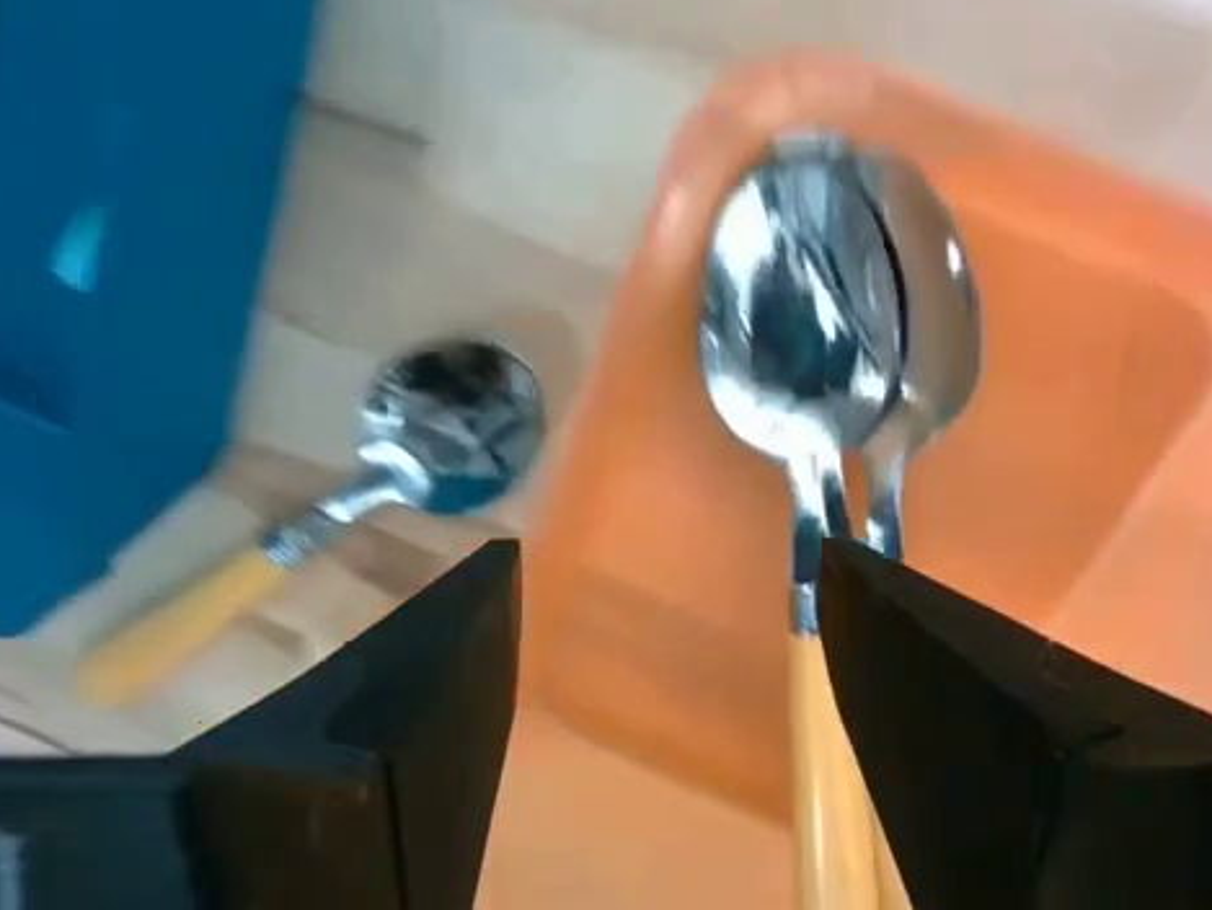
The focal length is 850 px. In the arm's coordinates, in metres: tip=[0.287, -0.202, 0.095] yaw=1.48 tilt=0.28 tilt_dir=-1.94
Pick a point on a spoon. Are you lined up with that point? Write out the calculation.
Spoon: at (450, 407)
Where the gripper would land: (755, 436)
Offset right in the image ~ -0.067 m
Offset up in the image ~ 0.001 m
Image right, in the arm's axes = (cos(yaw), sin(yaw)) = (cos(1.48), sin(1.48)) = (0.091, 0.996)
Image up, in the arm's axes = (-sin(yaw), cos(yaw)) = (-0.996, 0.091)
Move = offset right * image right + offset up * image up = -0.067 * (0.091, 0.996) + 0.001 * (-0.996, 0.091) = (-0.007, -0.067) m
New position = tip + move = (0.287, -0.202) + (-0.007, -0.067) = (0.280, -0.269) m
Distance to move = sqrt((-0.007)**2 + (-0.067)**2) = 0.067 m
Lined up (within 0.02 m)? 0.067 >= 0.02, so no
